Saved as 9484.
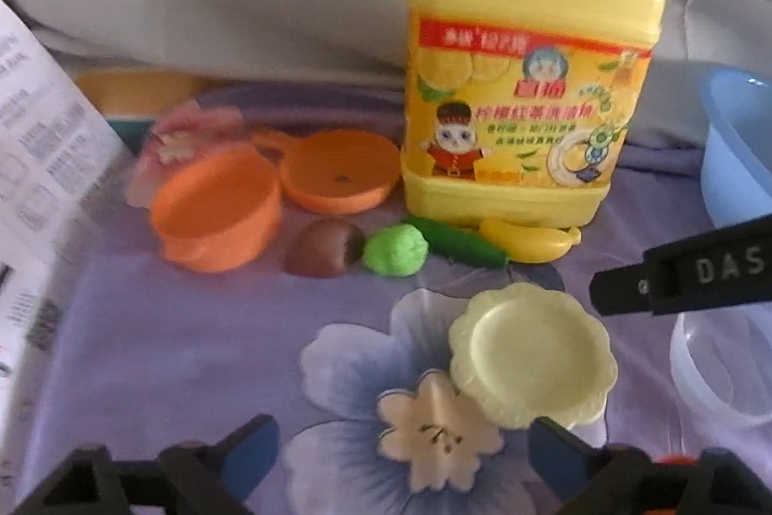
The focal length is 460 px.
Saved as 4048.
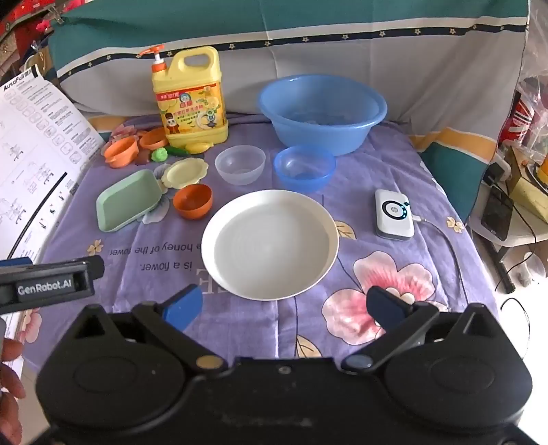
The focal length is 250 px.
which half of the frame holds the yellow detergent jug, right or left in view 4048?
Left.
